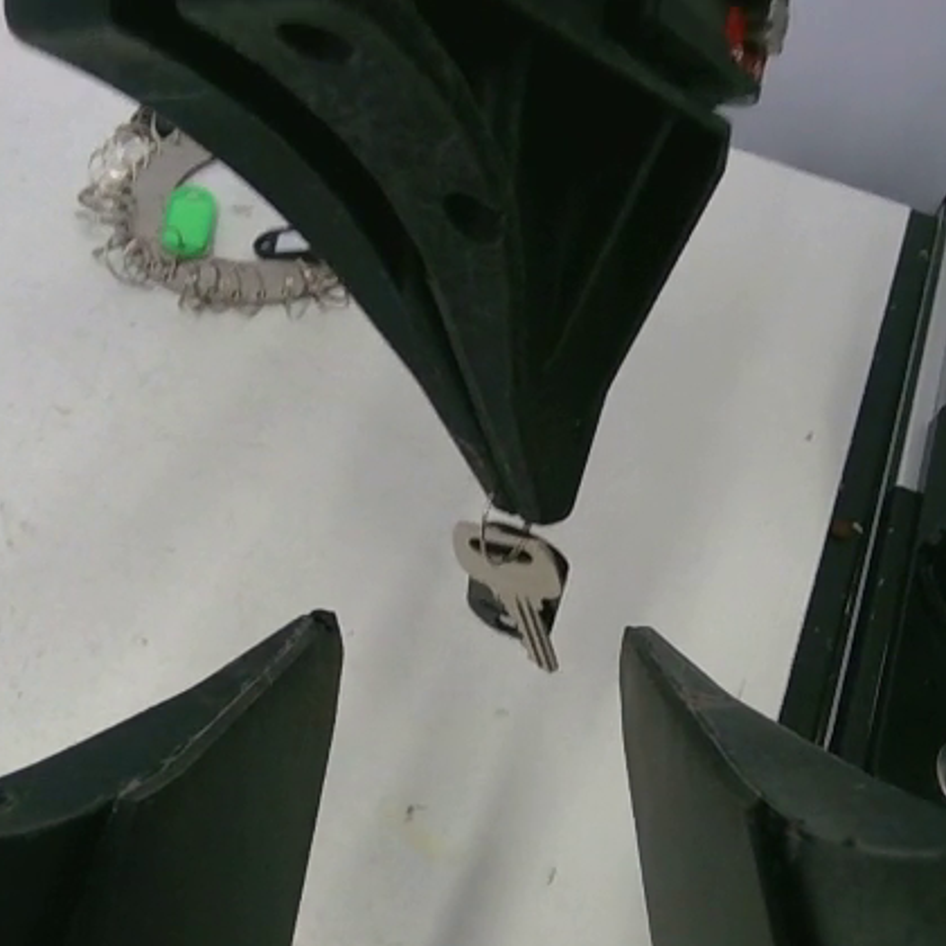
### After the wrist spins the camera half a turn around its viewing axis, where would the small silver key at (516, 564) be relative to the green key at (190, 212): right or left?
Left

### If the image were rotated 180 degrees in its own plane, which side of the small silver key at (516, 564) would the green key at (190, 212) be on, right or left?
Right

